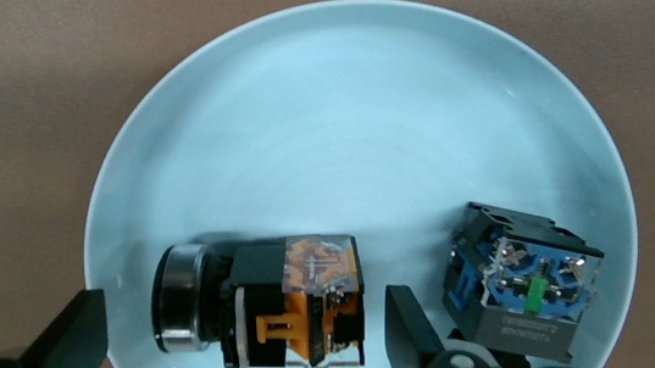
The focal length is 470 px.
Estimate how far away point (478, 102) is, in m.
0.161
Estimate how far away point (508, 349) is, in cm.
15.0
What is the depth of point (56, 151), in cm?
17.4
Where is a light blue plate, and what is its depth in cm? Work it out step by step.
Location: (360, 118)
Edges: (87, 232), (624, 172)
Span in the image = sqrt((624 - 87)^2 + (232 - 172)^2) = 540 px
Actual span: about 17.5 cm
Depth = focal length * actual span / span in the image = 470 * 17.5 / 540 = 15.2 cm
